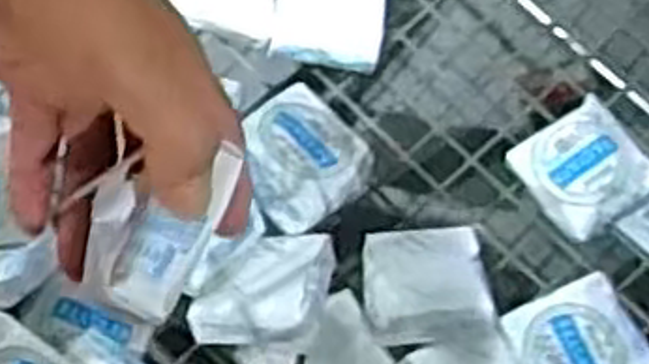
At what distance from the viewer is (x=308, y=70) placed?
718 mm

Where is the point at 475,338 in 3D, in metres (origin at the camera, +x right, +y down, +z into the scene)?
(0.075, 0.078, 0.643)

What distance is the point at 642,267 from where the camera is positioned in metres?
0.697

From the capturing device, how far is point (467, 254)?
2.184ft

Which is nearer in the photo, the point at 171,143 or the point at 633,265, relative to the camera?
the point at 171,143

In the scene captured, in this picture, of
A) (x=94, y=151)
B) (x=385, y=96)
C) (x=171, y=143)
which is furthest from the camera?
(x=385, y=96)

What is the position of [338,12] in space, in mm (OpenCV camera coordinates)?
(8, -93, 708)

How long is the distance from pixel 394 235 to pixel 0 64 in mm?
279

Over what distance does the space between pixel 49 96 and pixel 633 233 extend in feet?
1.191

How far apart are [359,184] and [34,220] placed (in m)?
0.240

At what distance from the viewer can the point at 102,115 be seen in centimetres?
46.5

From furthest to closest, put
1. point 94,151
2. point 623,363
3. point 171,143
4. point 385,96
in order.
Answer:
point 385,96
point 623,363
point 94,151
point 171,143

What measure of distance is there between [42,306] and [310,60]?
0.645ft

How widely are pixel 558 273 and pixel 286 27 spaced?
0.198m

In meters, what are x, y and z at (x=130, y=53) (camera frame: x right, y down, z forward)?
(-0.061, -0.040, 0.402)

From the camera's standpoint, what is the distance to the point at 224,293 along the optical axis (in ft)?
2.080

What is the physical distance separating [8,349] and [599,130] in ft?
1.078

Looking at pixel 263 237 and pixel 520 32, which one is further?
pixel 520 32

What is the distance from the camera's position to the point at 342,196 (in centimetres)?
67.2

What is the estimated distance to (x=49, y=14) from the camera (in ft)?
1.293

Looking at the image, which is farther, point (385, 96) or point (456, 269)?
point (385, 96)

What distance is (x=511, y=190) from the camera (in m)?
0.696

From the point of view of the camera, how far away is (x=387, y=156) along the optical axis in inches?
27.85
